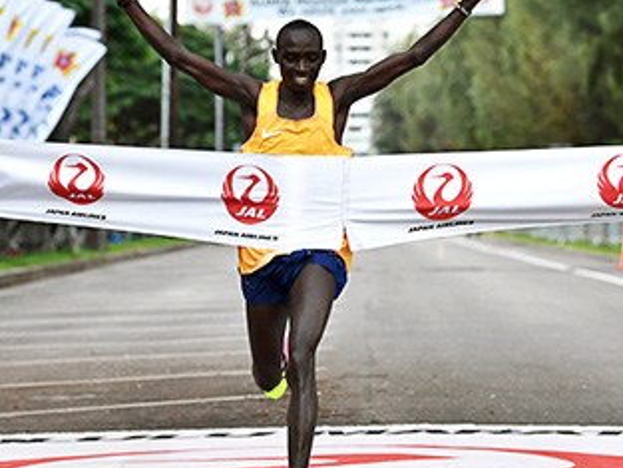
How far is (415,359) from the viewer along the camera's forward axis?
16114 millimetres

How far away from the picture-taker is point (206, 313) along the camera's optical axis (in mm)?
23466

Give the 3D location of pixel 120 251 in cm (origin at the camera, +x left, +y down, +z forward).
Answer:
(530, 50, 5173)

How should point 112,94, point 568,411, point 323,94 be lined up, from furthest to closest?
point 112,94
point 568,411
point 323,94

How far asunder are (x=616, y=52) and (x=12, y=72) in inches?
683

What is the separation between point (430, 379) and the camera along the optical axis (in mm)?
14324

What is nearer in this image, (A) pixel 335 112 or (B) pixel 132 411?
(A) pixel 335 112

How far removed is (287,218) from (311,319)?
0.66m

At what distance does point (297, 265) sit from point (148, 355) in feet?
31.2

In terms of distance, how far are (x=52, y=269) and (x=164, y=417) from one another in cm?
2713

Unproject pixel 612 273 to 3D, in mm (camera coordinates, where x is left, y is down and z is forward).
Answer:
(-5391, 714, 33485)

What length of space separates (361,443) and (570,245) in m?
47.4

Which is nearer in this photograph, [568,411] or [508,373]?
[568,411]

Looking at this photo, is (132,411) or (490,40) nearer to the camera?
(132,411)

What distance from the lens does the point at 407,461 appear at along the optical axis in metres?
9.49

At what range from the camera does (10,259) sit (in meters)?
41.6

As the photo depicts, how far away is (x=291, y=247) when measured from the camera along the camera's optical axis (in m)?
7.92

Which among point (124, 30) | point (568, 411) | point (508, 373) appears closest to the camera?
point (568, 411)

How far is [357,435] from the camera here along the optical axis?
35.4ft

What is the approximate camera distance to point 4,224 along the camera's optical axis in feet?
149

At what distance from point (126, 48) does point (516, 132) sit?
21395mm

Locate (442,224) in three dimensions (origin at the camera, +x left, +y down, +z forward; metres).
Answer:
(-0.60, -0.05, 8.57)

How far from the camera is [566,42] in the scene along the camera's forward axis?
57.7m
